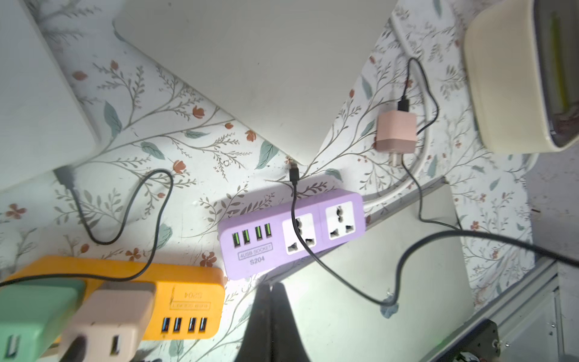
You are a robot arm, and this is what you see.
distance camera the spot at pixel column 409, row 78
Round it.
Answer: ~0.26 meters.
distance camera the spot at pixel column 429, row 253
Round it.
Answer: ~0.28 meters.
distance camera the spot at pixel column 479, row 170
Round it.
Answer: ~0.31 meters.
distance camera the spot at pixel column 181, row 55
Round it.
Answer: ~0.17 meters.
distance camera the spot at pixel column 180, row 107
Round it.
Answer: ~0.19 meters.
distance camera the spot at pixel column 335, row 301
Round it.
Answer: ~0.24 meters.
